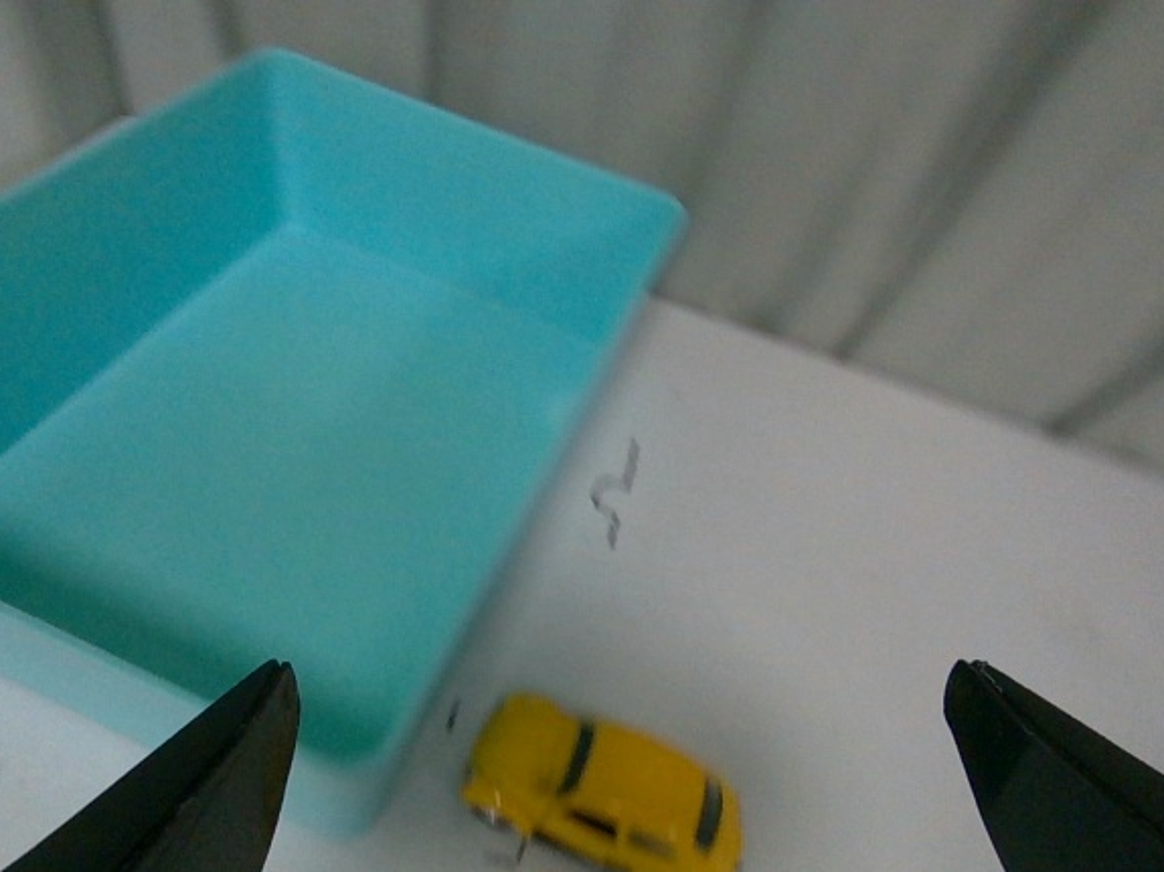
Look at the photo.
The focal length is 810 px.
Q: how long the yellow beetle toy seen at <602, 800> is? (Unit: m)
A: ~0.102 m
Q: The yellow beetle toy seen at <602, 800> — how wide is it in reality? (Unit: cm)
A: ~4.7 cm
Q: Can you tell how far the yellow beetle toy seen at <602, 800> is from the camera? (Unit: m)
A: ~0.275 m
